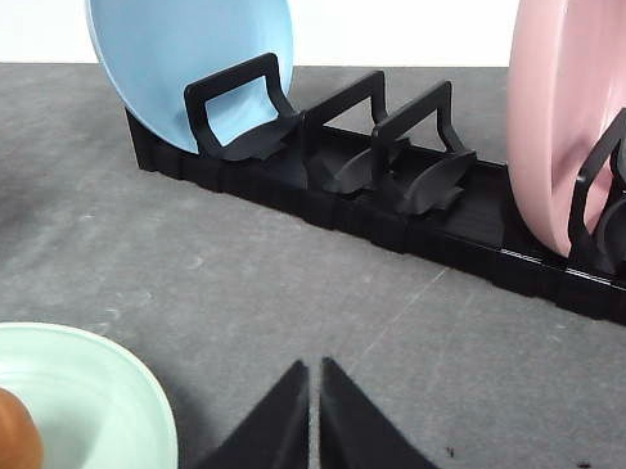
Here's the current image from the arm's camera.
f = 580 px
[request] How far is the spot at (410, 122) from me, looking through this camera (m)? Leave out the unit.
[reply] 0.382
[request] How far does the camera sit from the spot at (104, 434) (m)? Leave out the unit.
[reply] 0.254
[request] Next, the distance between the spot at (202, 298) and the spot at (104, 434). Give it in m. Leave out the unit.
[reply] 0.103
